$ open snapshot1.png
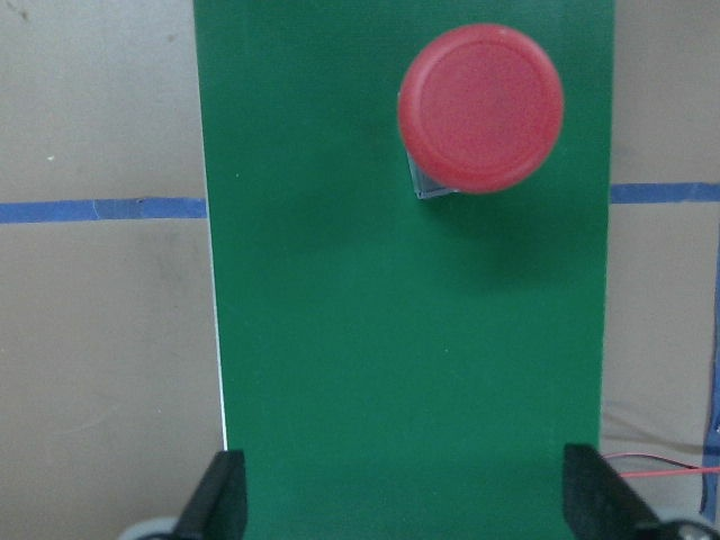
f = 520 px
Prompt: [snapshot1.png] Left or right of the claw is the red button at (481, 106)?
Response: right

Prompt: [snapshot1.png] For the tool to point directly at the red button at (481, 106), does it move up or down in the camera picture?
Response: up

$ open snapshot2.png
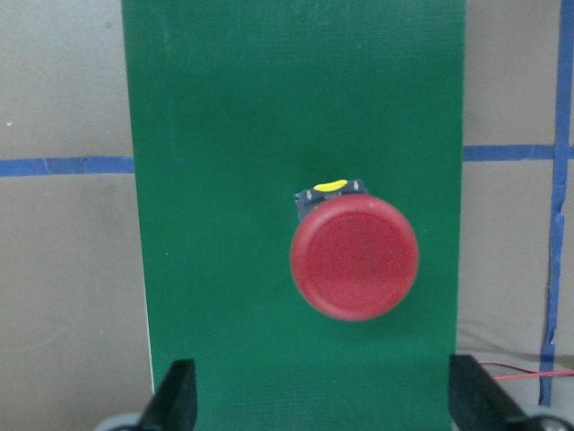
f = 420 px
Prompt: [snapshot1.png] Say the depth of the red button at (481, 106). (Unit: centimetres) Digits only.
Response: 12.7

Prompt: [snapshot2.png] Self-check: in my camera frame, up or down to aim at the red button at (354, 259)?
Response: up

